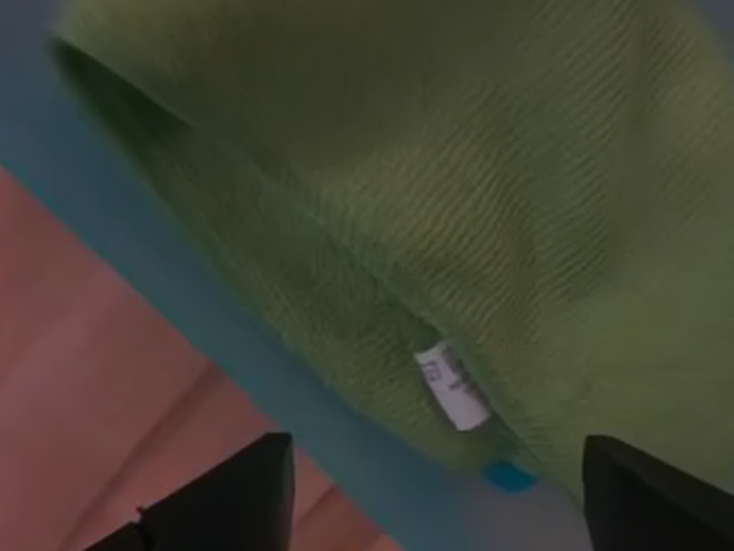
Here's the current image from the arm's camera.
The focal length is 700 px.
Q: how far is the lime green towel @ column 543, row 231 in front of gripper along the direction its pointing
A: 4.9 cm
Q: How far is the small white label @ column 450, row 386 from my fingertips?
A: 3.9 cm
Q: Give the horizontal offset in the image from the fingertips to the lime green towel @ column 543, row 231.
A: Right by 2.5 cm
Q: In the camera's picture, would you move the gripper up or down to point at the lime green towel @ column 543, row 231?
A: Up
